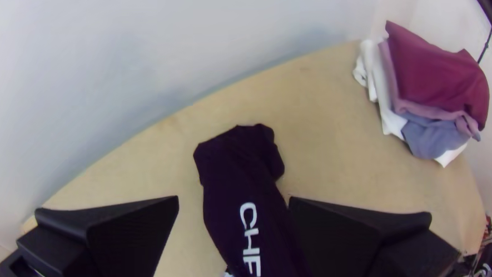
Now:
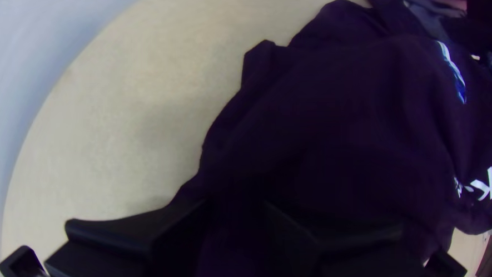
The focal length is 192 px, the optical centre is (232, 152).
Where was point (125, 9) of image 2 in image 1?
[223, 92]
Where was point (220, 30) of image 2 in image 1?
[285, 140]
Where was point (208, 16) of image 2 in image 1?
[279, 128]
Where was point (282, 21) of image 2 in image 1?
[317, 141]
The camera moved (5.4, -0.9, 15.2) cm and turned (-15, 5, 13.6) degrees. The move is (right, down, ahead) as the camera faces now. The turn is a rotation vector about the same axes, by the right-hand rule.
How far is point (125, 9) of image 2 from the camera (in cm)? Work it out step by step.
Match in image 1: (223, 92)
Lens distortion: too large to triangulate
Depth by eye ~ 17.2 cm
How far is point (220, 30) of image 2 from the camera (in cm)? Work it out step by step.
Match in image 1: (285, 140)
Lens distortion: too large to triangulate
Depth by eye ~ 14.2 cm
